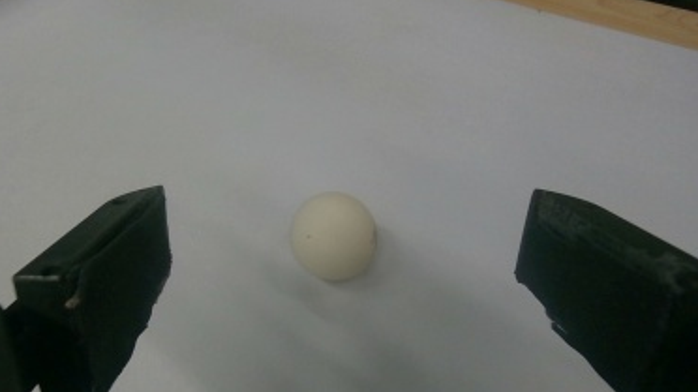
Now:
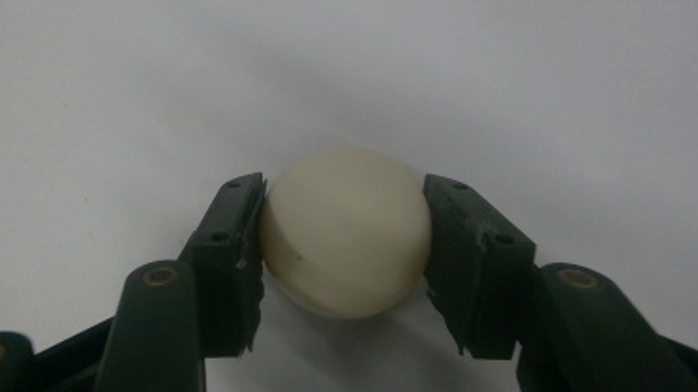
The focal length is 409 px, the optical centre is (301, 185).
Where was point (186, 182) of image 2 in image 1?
[249, 228]
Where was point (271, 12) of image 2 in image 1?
[295, 139]
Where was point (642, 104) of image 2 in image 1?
[512, 179]
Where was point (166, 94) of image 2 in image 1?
[237, 183]
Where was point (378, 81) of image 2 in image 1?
[356, 173]
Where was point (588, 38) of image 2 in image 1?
[478, 146]
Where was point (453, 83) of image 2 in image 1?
[400, 172]
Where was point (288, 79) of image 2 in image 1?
[305, 173]
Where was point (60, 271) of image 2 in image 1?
[180, 275]
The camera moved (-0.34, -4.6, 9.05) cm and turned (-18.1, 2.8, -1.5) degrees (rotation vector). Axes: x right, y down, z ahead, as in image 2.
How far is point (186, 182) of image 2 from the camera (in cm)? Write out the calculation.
In image 1: (249, 228)
Lens distortion: small
With the camera's turn undone = (249, 228) rotated by (18.1, -2.8, 1.5) degrees = (228, 95)
Disparity in y = 95 - 182 = -87 px
Pixels from centre = 95 - 185 = -90 px
Depth = (focal length × move down - pixels from centre × move ahead) / disparity = (409 × (-4.6) - (-90) × 9.05) / (-87) = (-1881.4 - (-814.5)) / (-87) = -1066.9 / (-87) = 12.3 cm
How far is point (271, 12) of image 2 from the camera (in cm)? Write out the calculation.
In image 1: (295, 139)
Lens distortion: small
With the camera's turn undone = (295, 139) rotated by (18.1, -2.8, 1.5) degrees = (276, -2)
Disparity in y = -2 - 12 = -14 px
Pixels from centre = -2 - 185 = -187 px
Depth = (focal length × move down - pixels from centre × move ahead) / disparity = (409 × (-4.6) - (-187) × 9.05) / (-14) = (-1881.4 - (-1692.35)) / (-14) = -189.05 / (-14) = 13.5 cm
